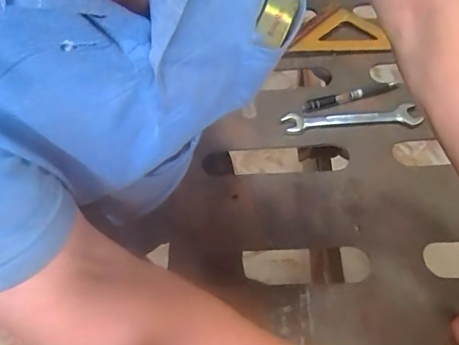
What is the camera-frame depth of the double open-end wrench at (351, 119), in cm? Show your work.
Edge pixels: (286, 128), (424, 119)
Physical size parallel to the image plane: about 18.9 cm
Size in pixels = sqrt((424 - 286)^2 + (128 - 119)^2) = 138 px
Focal length: about 440 px
Depth = focal length * physical size / size in pixels = 440 * 18.9 / 138 = 60.3 cm
